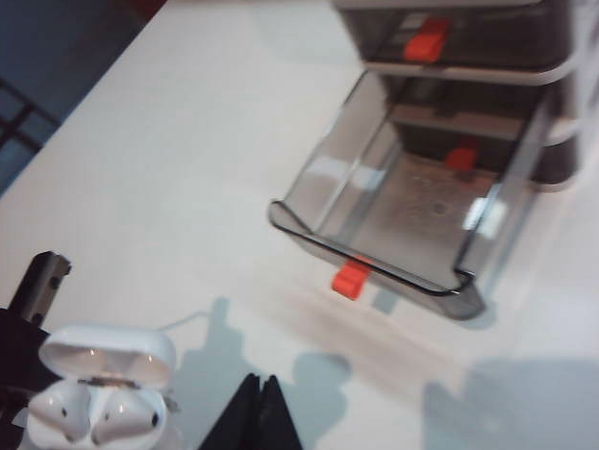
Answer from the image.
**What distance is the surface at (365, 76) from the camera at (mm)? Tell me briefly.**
Roughly 295 millimetres.

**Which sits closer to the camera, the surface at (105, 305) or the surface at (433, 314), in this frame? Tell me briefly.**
Going with the surface at (433, 314).

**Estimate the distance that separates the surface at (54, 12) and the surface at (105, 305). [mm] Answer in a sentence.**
I'd say 2735 millimetres.

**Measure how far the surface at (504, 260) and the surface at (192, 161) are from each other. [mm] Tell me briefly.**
360 millimetres or so.

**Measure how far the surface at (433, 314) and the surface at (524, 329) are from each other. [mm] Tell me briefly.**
Close to 54 millimetres.

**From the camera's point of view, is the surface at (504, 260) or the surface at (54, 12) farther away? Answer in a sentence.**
I'd go with the surface at (54, 12).

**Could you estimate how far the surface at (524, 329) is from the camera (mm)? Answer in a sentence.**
It's roughly 259 millimetres from the lens.

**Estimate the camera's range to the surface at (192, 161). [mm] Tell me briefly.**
516 millimetres or so.

